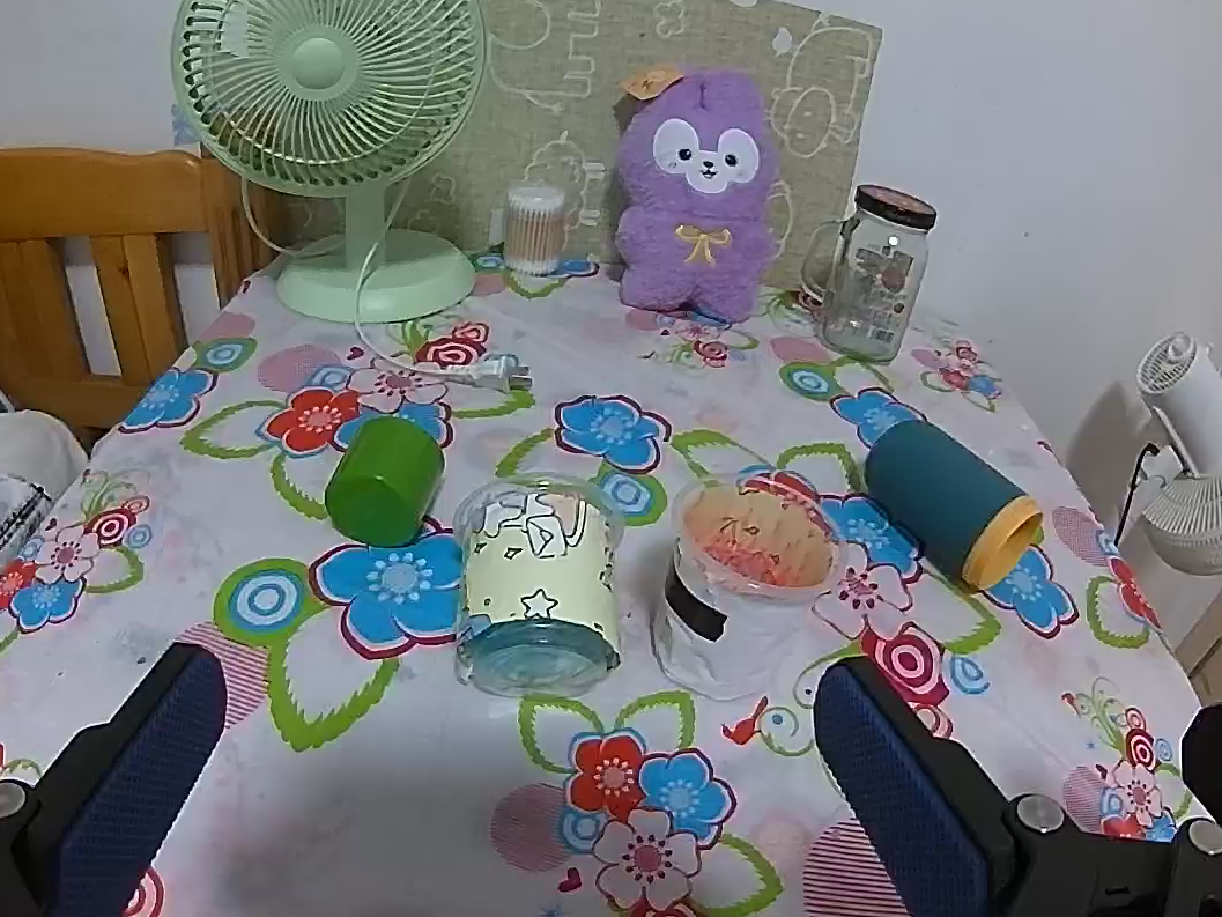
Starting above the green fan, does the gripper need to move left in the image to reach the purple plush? No
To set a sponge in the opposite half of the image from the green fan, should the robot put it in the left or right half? Right
